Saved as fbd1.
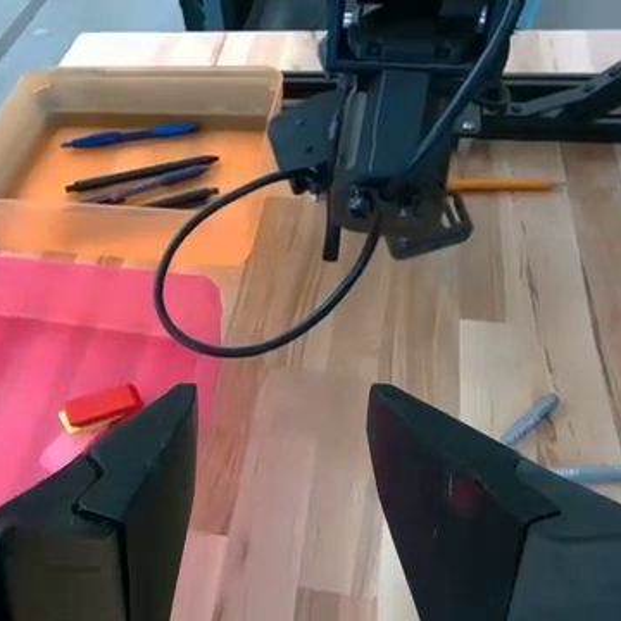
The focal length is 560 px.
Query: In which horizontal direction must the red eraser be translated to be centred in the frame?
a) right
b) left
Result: a) right
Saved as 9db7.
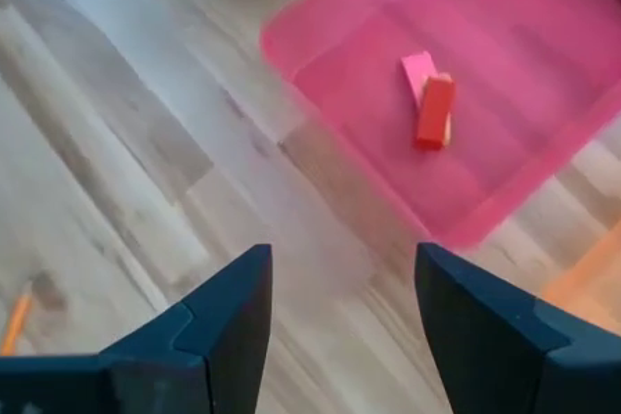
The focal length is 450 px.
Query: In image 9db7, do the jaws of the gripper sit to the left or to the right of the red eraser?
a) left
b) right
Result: a) left
